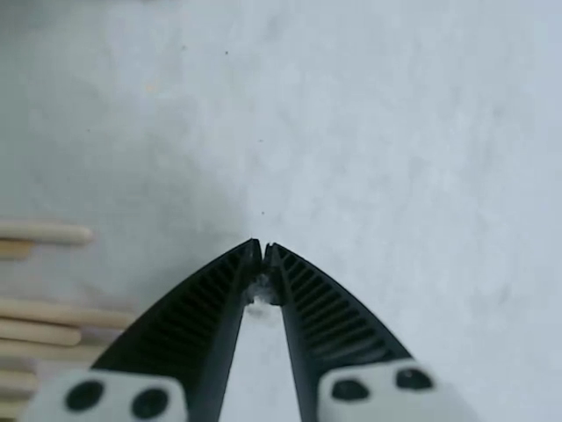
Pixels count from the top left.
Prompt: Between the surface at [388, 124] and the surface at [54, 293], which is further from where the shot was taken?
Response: surface at [388, 124]

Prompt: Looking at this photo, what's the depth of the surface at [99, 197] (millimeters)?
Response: 160

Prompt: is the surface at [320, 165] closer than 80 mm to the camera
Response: no

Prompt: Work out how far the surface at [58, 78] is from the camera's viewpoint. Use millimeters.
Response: 160

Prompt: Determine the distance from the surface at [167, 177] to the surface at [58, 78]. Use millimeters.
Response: 57

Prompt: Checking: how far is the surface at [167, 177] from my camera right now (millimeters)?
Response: 165

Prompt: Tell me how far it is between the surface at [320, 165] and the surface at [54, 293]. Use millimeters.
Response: 121

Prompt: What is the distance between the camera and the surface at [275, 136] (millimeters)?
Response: 176

